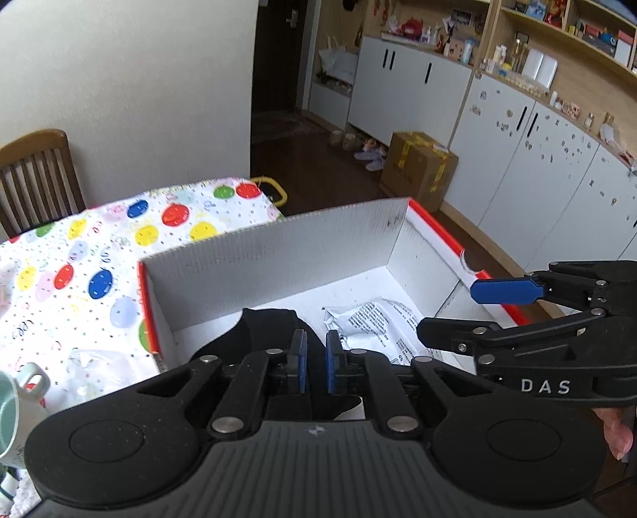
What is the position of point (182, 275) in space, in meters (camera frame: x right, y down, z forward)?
(-0.113, 0.009, 0.235)

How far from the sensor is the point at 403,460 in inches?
1.79

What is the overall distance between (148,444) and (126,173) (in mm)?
1203

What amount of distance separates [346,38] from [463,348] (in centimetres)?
293.3

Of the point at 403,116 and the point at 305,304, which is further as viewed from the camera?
the point at 403,116

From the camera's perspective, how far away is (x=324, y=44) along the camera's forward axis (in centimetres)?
221.6

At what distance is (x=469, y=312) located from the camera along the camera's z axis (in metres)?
0.263

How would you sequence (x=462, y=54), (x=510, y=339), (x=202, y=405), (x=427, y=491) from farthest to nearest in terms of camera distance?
1. (x=462, y=54)
2. (x=510, y=339)
3. (x=202, y=405)
4. (x=427, y=491)

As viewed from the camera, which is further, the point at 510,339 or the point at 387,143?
the point at 387,143

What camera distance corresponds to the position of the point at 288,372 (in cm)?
9.9

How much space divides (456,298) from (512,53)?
187.1cm

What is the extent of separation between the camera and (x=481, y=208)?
1.563 m

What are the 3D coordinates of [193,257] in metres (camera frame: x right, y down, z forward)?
(-0.100, -0.007, 0.229)

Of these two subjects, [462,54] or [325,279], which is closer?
[325,279]

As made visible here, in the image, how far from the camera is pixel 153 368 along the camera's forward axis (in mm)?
245

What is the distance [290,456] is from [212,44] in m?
1.163

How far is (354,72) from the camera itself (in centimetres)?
213.5

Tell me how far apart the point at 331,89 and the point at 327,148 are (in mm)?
633

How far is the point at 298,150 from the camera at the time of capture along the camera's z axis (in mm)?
2199

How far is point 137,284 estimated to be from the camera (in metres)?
0.309

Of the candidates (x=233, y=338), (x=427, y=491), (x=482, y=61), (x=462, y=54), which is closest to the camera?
(x=427, y=491)

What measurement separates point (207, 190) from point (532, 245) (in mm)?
1626

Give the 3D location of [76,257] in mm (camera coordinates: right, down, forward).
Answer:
(-336, -11, 318)
